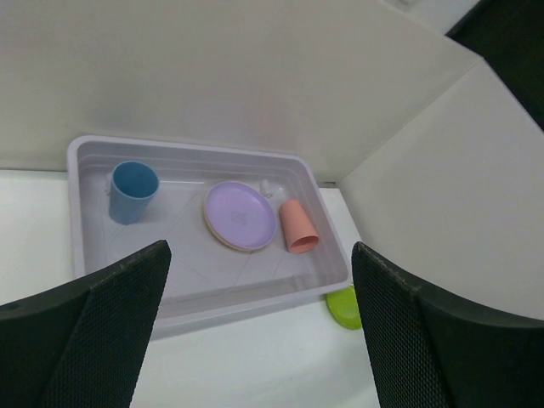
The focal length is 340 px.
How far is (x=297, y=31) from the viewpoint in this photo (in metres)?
0.591

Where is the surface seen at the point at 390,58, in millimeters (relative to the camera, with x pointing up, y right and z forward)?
(324, 258, 722)

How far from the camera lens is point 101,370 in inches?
3.58

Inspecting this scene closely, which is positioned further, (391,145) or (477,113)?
(391,145)

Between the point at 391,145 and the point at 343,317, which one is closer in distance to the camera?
the point at 343,317

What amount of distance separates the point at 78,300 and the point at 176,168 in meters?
0.750

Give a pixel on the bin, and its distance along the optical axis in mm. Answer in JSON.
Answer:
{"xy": [195, 150], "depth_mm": 774}

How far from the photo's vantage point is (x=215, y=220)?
813 mm

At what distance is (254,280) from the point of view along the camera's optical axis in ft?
2.621

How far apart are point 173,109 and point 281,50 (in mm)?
240

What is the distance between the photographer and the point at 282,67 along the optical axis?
2.150 feet

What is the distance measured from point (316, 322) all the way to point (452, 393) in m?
0.808

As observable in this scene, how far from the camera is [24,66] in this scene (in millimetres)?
498

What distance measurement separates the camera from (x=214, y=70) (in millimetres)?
611

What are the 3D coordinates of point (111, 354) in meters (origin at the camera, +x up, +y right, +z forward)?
(-0.043, -0.047, 0.097)

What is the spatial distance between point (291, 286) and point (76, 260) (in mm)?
497

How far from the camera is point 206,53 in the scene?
57.7 centimetres

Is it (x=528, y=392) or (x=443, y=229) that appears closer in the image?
(x=528, y=392)
